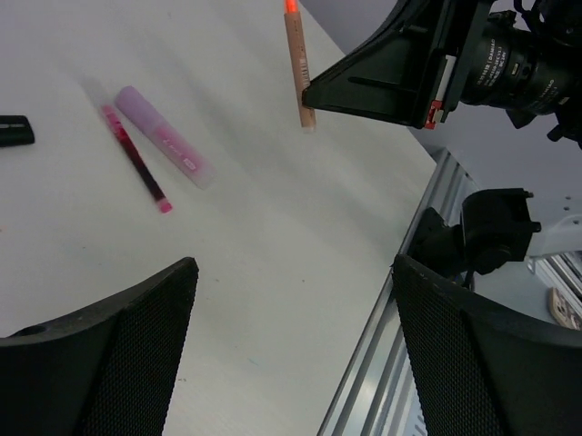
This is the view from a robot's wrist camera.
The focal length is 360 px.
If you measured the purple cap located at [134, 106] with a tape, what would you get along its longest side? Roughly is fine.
About 45 mm.
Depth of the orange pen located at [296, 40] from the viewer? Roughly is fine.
About 229 mm.
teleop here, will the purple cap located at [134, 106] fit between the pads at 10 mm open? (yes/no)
No.
